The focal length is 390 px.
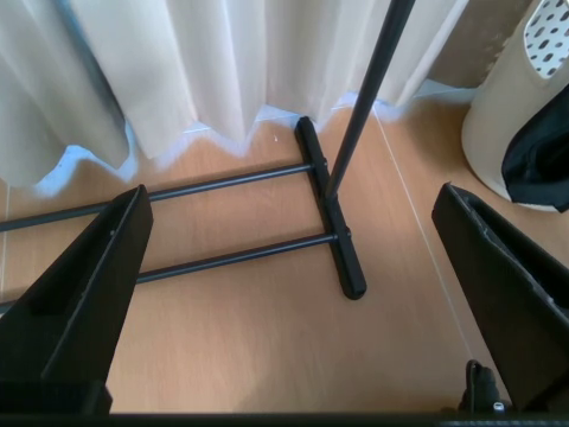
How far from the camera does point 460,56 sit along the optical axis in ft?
2.773

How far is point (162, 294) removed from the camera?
72.5cm

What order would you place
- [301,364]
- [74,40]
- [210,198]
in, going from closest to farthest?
[74,40] → [301,364] → [210,198]

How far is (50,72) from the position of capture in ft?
1.873

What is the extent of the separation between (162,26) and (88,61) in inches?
4.96

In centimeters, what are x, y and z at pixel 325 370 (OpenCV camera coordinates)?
(7.2, 27.6, 68.8)

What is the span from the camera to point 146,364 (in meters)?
0.676

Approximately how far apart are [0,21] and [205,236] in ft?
1.537

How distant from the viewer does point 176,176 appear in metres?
0.829

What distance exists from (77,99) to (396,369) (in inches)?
27.86

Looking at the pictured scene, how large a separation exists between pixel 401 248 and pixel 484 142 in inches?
10.75

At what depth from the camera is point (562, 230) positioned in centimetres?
82.0

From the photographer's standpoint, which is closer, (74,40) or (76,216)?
(74,40)

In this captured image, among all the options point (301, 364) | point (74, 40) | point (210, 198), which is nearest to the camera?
point (74, 40)

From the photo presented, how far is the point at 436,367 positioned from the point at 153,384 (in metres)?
0.499

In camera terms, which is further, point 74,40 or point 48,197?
point 48,197

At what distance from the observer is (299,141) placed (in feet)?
2.871

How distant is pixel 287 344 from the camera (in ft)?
2.304

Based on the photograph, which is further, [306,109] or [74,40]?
[306,109]

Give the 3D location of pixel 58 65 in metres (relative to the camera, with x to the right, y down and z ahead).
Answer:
(-0.326, -0.213, 0.544)

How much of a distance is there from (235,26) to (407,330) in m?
0.595

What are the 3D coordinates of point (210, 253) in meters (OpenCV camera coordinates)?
(-0.146, 0.077, 0.763)

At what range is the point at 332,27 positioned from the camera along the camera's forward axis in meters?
0.632
